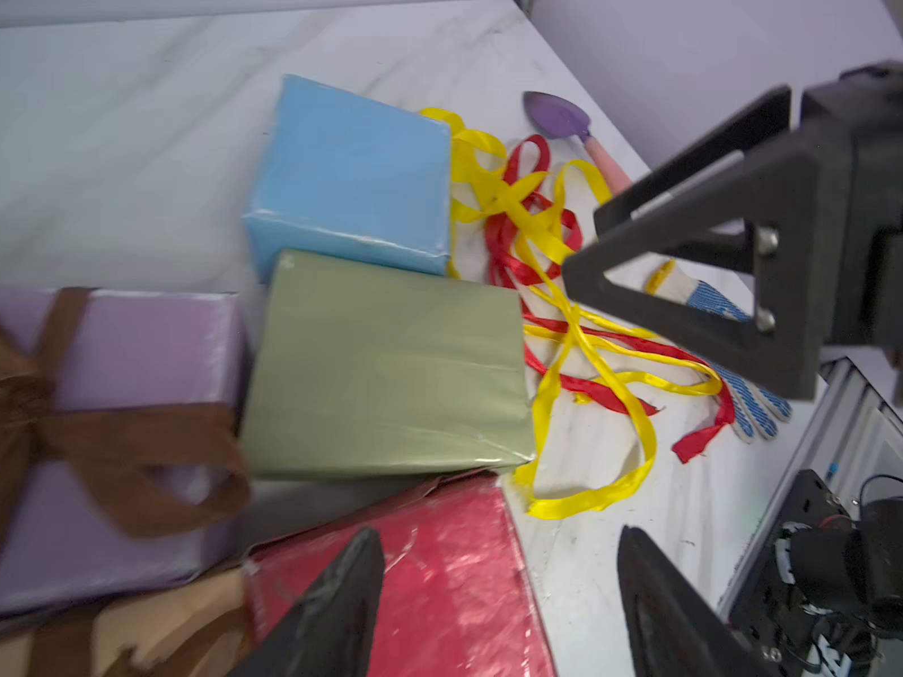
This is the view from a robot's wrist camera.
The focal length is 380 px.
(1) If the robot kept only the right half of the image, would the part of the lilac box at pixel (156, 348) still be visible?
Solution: no
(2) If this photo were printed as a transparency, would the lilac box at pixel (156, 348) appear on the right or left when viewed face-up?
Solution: left
